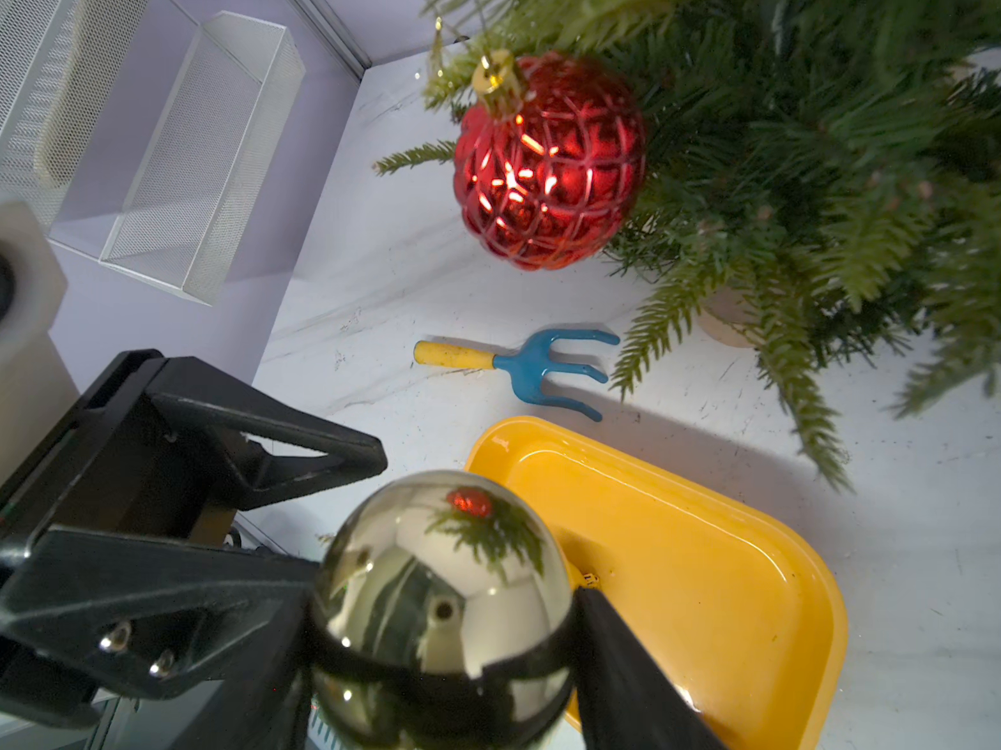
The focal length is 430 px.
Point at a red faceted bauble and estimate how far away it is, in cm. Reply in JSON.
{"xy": [547, 165], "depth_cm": 11.3}
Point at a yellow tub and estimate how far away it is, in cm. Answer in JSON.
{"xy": [717, 585], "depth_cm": 31.1}
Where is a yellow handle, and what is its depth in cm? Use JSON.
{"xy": [436, 354], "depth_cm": 48.3}
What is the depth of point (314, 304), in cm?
66.5
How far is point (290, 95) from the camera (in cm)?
54.6
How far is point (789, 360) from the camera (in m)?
0.118
